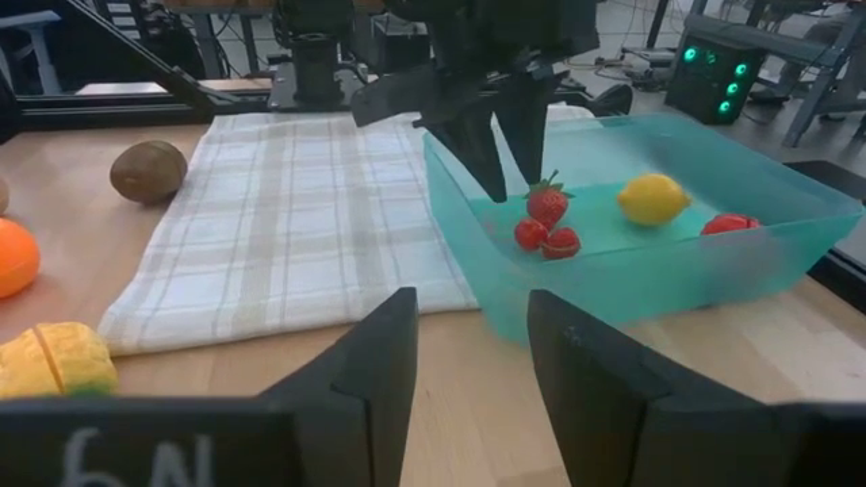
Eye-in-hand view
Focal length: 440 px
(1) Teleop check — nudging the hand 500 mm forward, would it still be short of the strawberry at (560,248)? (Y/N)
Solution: N
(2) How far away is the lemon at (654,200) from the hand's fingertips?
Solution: 304 mm
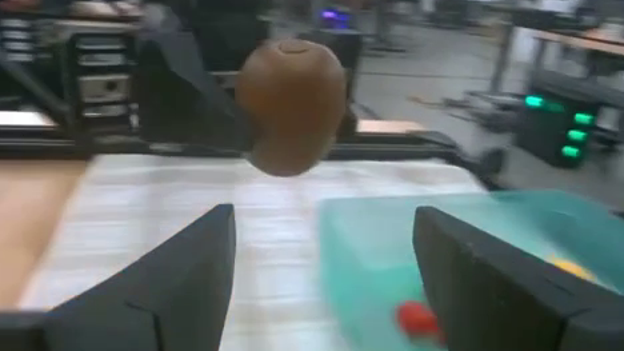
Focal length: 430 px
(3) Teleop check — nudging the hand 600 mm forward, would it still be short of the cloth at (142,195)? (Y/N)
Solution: N
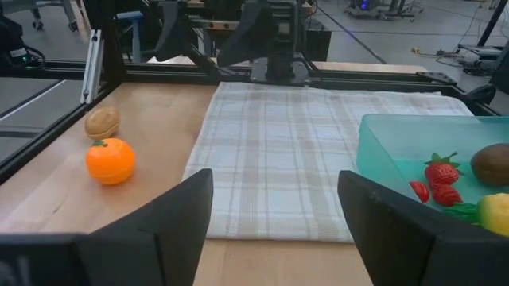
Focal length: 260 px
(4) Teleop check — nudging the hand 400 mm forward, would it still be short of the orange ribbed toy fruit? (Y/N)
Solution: N
